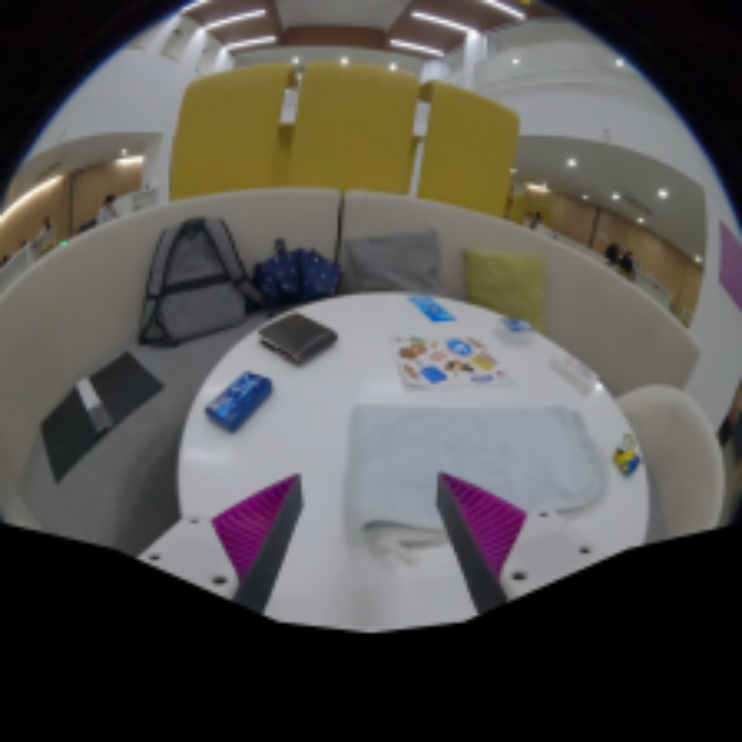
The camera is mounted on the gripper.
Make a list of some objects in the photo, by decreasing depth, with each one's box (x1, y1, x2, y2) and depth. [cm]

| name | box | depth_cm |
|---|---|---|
| yellow pillow | [464, 248, 547, 331] | 114.8 |
| gray backpack | [139, 219, 262, 344] | 86.8 |
| blue card | [411, 295, 454, 321] | 69.2 |
| blue and white packet | [500, 318, 533, 335] | 61.5 |
| white box | [550, 354, 600, 394] | 53.0 |
| sticker sheet | [391, 335, 513, 388] | 50.4 |
| black wallet | [258, 315, 338, 364] | 47.8 |
| blue tissue pack | [205, 371, 272, 431] | 35.0 |
| light blue towel | [344, 404, 606, 543] | 33.9 |

